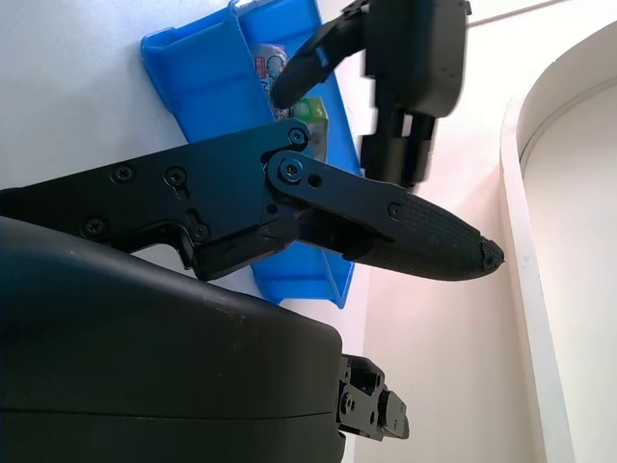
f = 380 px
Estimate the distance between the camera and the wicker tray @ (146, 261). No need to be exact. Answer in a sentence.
I can't spot any wicker tray.
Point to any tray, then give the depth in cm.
(208, 77), 22 centimeters
